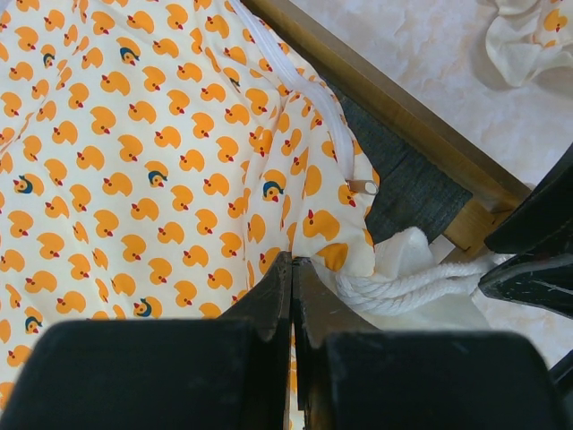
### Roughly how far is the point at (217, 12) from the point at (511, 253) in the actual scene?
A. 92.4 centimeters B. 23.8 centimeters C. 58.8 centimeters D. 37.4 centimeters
B.

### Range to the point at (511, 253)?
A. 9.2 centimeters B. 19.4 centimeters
B.

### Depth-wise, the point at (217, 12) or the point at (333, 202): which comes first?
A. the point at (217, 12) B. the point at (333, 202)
B.

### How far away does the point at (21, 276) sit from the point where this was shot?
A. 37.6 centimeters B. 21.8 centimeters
B.

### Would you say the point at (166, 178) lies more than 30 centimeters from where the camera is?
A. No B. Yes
A.

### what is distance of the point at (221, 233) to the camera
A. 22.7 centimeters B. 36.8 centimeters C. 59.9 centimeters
A.

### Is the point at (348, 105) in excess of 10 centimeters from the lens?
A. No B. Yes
B.

